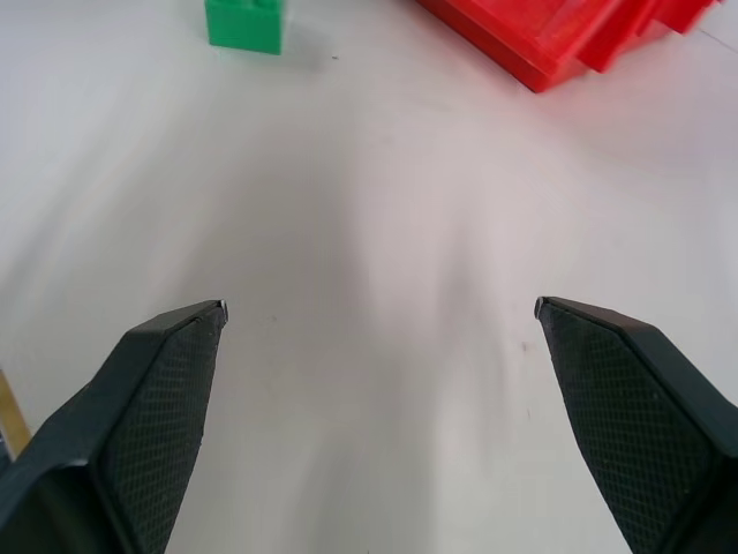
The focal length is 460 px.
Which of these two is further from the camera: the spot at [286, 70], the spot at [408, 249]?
spot at [286, 70]
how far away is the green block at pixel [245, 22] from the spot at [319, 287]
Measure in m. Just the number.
0.126
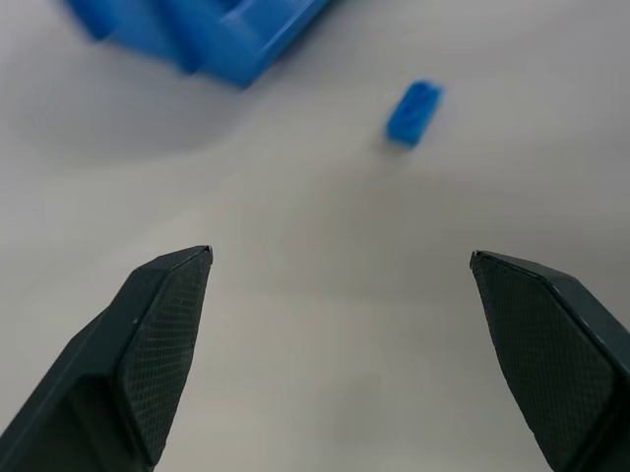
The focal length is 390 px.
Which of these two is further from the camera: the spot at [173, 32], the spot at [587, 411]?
spot at [173, 32]
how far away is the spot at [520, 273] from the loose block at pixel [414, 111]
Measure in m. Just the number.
0.125
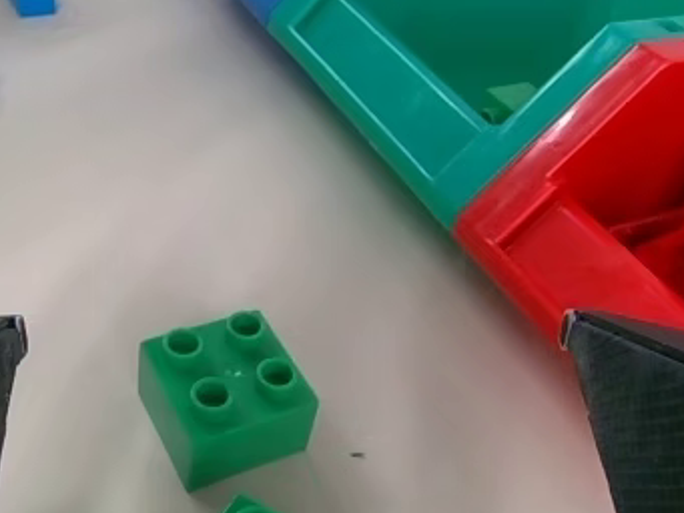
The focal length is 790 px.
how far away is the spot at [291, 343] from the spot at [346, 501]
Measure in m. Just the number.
0.048
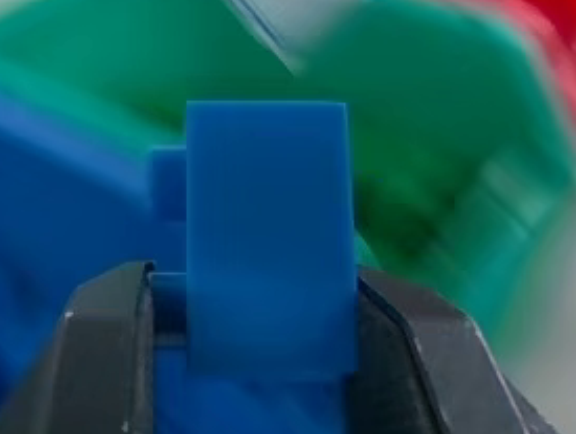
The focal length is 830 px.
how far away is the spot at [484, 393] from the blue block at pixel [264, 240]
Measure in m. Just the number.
0.030
